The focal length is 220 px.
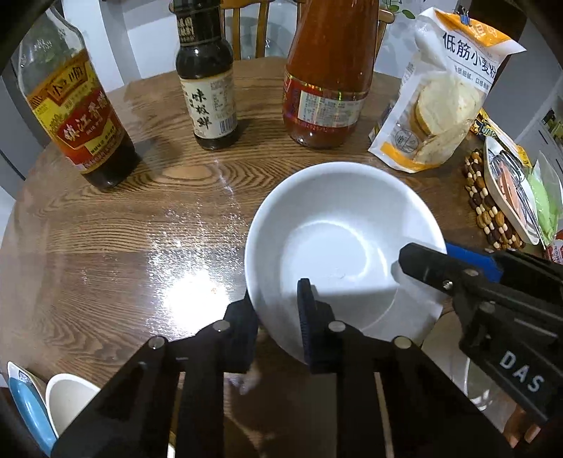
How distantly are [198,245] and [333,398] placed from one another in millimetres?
150

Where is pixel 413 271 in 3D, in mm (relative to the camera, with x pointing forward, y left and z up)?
(100, -71, -22)

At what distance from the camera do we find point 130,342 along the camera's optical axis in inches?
4.61

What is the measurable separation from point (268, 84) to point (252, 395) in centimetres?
33.8

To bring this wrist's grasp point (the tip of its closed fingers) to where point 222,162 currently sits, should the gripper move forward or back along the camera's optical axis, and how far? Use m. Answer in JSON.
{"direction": "forward", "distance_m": 0.055}

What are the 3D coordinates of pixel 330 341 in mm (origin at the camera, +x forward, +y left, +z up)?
(72, -18, -42)

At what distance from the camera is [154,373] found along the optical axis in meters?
0.048

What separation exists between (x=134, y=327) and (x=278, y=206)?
0.139 metres

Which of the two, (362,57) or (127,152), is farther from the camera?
(127,152)

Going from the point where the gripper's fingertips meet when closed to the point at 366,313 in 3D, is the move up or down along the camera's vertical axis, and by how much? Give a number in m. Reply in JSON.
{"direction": "down", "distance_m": 0.020}

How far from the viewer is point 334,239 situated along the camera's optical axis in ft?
0.478

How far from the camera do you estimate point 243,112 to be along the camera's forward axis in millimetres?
217

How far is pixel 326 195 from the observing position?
0.132 meters

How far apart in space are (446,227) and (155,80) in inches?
18.70

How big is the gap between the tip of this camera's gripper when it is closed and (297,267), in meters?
0.017

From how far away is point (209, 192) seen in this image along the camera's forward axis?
6.75 inches

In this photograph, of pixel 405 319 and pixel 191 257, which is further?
pixel 191 257

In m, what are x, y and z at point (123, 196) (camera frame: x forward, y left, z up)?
(0.165, 0.153, 0.033)

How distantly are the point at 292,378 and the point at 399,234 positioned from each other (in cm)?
12.0

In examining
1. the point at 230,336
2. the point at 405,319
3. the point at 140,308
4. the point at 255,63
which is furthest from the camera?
the point at 255,63

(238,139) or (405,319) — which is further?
(238,139)

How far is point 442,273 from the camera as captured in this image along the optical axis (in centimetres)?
7.8

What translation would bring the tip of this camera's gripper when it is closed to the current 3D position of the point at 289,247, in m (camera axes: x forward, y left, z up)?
(0.008, -0.004, 0.024)

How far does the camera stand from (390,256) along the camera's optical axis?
0.136m

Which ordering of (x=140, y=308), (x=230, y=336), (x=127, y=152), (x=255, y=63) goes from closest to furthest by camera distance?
(x=230, y=336), (x=140, y=308), (x=127, y=152), (x=255, y=63)

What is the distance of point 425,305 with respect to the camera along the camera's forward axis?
10.0 cm

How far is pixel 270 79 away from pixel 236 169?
0.585ft
